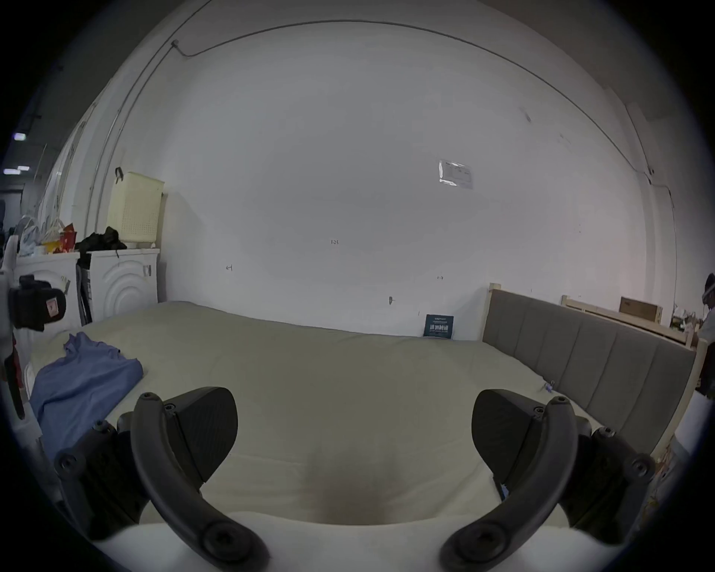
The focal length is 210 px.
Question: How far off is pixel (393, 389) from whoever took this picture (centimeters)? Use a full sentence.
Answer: The distance between the lens and pixel (393, 389) is 58.2cm.

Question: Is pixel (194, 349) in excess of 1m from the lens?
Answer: nope

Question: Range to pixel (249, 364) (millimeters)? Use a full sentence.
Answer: Pixel (249, 364) lies at roughly 605mm from the camera.

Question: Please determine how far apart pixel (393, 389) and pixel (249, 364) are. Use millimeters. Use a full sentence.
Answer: The distance separating pixel (393, 389) and pixel (249, 364) is roughly 463mm.

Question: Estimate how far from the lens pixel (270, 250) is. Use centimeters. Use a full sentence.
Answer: Pixel (270, 250) appears at a camera distance of 111.7cm.

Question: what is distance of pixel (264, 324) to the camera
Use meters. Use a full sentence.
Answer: Relative to the camera, pixel (264, 324) sits at a depth of 1.018m.

